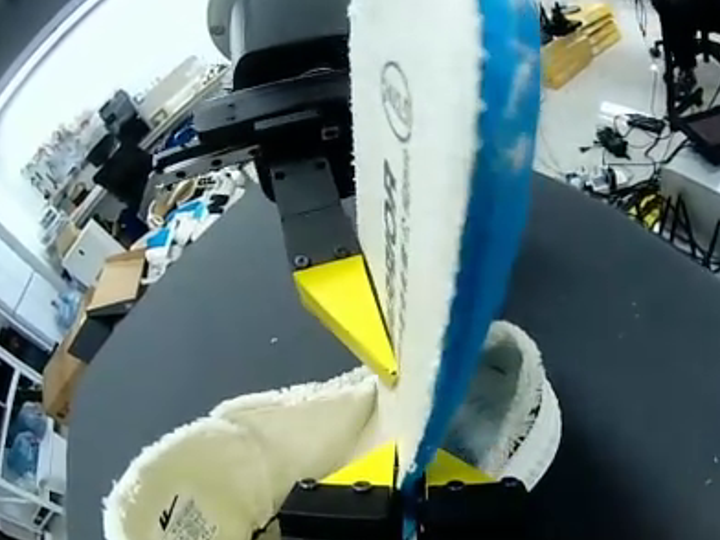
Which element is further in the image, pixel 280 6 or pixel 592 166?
pixel 592 166

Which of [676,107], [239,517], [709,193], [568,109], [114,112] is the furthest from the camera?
[114,112]

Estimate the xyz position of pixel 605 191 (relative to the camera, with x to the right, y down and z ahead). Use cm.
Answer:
(83.6, -29.3, 113.6)

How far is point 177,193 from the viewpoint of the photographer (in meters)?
1.26

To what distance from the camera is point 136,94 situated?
139.88 inches

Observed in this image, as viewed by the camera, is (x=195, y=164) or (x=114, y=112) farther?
(x=114, y=112)

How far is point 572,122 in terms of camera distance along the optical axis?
4.879 feet

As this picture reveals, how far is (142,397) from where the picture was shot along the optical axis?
0.38 m

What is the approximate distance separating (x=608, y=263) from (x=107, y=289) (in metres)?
1.45

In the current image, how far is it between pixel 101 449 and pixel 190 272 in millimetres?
263

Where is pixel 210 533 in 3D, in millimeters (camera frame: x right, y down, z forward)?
(-56, 88, 104)

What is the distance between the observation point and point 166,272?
54.9 cm

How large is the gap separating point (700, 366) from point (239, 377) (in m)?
0.32

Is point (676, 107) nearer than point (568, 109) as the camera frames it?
Yes

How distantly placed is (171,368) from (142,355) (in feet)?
0.33

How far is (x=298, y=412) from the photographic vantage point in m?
0.13

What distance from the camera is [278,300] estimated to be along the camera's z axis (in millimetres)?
338

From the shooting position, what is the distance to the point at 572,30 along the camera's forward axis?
161.2 cm

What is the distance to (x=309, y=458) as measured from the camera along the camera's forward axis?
133 millimetres

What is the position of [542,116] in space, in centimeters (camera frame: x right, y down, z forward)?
(84.3, -75.8, 160.9)

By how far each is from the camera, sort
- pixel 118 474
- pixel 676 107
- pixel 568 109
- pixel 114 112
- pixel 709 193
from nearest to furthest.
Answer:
1. pixel 118 474
2. pixel 709 193
3. pixel 676 107
4. pixel 568 109
5. pixel 114 112

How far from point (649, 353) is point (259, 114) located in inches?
8.09

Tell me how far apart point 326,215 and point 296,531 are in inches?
3.38
